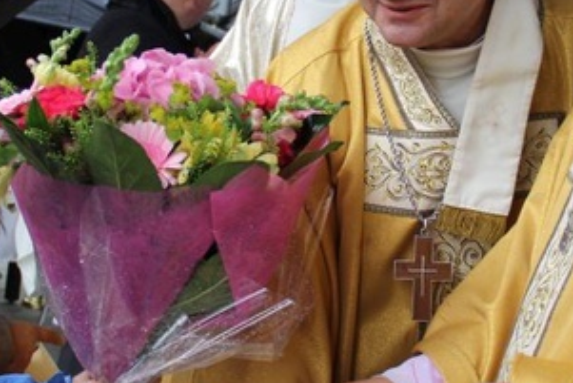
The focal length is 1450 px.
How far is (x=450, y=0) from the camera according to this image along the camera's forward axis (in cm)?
301

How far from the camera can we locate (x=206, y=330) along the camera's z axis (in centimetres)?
263

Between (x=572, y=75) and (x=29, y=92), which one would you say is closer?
(x=29, y=92)

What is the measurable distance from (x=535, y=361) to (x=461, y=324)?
0.57 metres

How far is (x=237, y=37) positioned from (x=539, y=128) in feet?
6.95

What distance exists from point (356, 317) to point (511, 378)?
911 millimetres

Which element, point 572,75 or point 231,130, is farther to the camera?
point 572,75

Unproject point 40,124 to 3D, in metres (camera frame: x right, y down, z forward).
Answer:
(-0.43, -0.12, 2.54)

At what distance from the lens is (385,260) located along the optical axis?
304cm

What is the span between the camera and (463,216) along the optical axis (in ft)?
9.83

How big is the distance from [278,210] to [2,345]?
1.27 meters

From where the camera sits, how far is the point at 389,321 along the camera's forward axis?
3.03m

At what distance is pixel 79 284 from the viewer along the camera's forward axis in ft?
8.69

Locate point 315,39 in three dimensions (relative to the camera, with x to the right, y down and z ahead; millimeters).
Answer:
(65, -346, 3285)

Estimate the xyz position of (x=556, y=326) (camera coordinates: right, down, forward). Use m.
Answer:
(0.43, 0.21, 2.33)

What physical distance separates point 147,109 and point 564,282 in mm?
806

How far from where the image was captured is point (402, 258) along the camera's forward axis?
3.02m

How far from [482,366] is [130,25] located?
4586 millimetres

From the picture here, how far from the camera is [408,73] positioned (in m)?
3.12

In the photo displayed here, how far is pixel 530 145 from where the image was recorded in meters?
3.05
